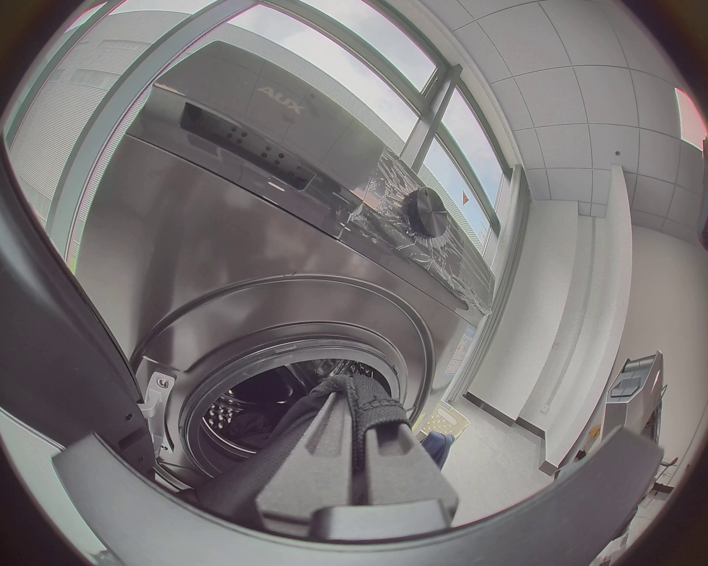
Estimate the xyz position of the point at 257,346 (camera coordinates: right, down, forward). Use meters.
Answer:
(-0.089, 0.059, 0.162)

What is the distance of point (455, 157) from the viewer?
1.298m

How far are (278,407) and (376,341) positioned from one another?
405 mm

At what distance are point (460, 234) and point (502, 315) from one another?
2.400m

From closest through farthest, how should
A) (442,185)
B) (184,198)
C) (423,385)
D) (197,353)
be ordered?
(184,198) → (197,353) → (423,385) → (442,185)

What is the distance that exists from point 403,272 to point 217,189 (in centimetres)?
19.5

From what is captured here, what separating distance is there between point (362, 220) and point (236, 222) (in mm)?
106

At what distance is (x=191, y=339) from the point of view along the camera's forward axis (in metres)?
0.130

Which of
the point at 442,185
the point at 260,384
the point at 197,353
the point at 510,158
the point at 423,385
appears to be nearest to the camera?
the point at 197,353

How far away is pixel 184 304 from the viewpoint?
12.1 centimetres

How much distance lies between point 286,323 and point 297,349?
0.029 metres

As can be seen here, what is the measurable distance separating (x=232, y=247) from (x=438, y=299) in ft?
0.834

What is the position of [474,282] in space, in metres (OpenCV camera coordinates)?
(0.209, 0.000, 0.298)

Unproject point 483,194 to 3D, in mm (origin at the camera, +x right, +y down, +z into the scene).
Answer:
(1330, -907, 1618)

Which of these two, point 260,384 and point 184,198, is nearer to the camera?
point 184,198

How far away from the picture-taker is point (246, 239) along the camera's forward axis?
0.440ft

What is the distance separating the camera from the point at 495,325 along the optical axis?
1865 millimetres

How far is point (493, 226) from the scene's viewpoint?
189.2cm

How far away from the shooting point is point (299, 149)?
0.126m

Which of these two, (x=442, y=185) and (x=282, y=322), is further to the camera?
(x=442, y=185)

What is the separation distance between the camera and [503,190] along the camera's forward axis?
185.0 centimetres

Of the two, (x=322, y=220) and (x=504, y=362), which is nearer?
(x=322, y=220)

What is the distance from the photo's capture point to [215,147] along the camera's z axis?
0.342ft
